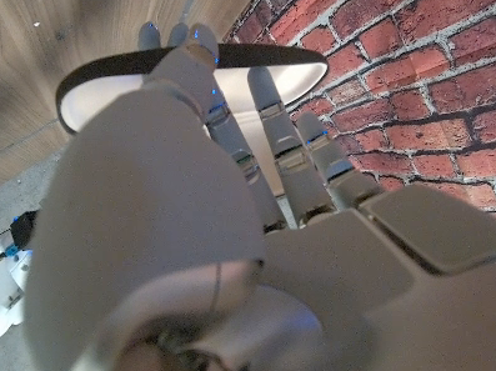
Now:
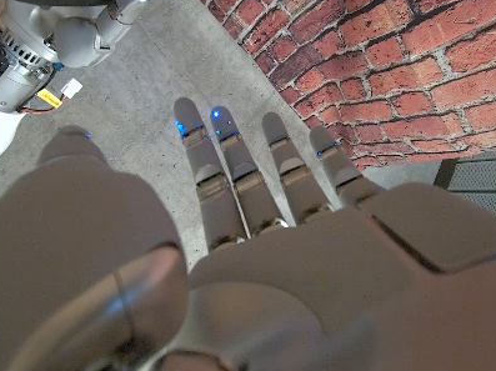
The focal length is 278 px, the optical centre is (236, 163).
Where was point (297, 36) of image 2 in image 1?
[340, 125]
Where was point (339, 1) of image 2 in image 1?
[388, 106]
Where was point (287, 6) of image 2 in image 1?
[333, 98]
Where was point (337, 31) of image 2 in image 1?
[383, 131]
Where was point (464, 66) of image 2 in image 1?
out of view
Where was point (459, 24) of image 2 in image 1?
out of view
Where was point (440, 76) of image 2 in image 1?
out of view
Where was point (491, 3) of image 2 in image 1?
out of view
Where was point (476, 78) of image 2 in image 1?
out of view
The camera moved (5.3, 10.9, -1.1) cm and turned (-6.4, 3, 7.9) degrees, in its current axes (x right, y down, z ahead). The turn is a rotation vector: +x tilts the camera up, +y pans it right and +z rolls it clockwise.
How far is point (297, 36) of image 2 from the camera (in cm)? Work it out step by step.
Same point in image 1: (340, 125)
Lens distortion: small, but non-square pixels can throw off triangulation
Depth by eye ≈ 78.5 cm
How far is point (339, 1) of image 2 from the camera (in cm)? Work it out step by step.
Same point in image 1: (388, 106)
Lens distortion: small, but non-square pixels can throw off triangulation
Depth by eye ≈ 64.0 cm
